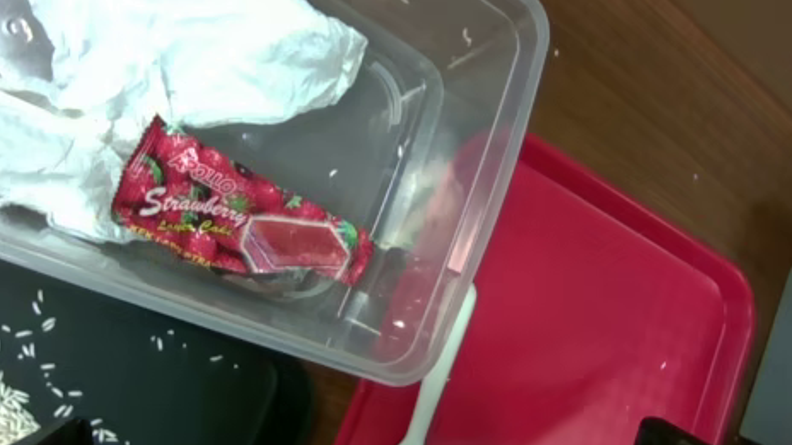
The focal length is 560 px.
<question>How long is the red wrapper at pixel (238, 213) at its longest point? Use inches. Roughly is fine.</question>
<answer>~5 in.</answer>
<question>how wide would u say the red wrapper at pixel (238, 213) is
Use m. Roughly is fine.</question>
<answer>~0.05 m.</answer>
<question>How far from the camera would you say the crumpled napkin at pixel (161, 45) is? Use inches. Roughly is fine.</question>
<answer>~10 in.</answer>
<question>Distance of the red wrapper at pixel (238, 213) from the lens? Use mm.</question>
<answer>~286 mm.</answer>
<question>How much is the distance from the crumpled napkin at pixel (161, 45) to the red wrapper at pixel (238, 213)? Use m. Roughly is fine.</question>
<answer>~0.09 m.</answer>
